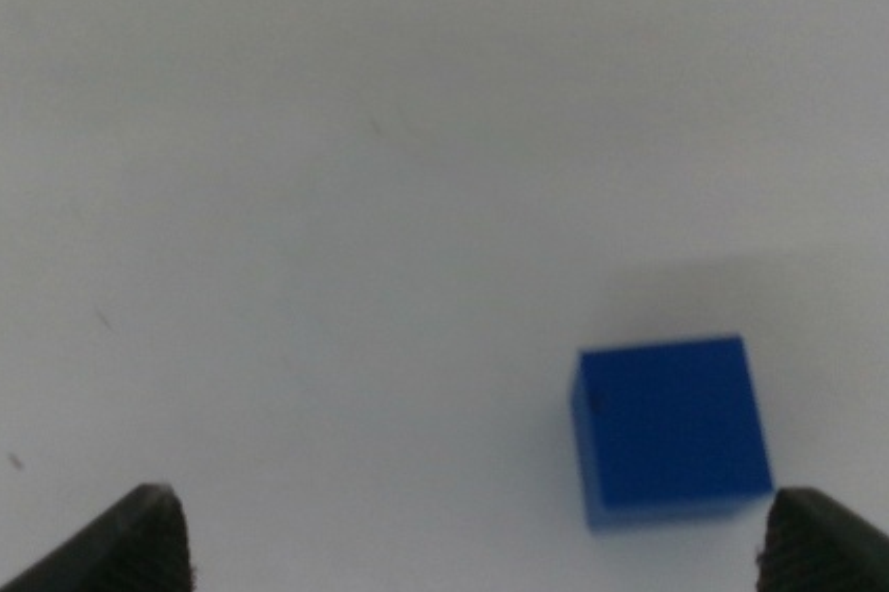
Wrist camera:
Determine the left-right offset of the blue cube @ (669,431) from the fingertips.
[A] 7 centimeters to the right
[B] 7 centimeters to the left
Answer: [A] 7 centimeters to the right
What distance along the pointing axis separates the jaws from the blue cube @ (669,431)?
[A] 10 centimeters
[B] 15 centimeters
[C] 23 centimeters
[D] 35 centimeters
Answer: [B] 15 centimeters
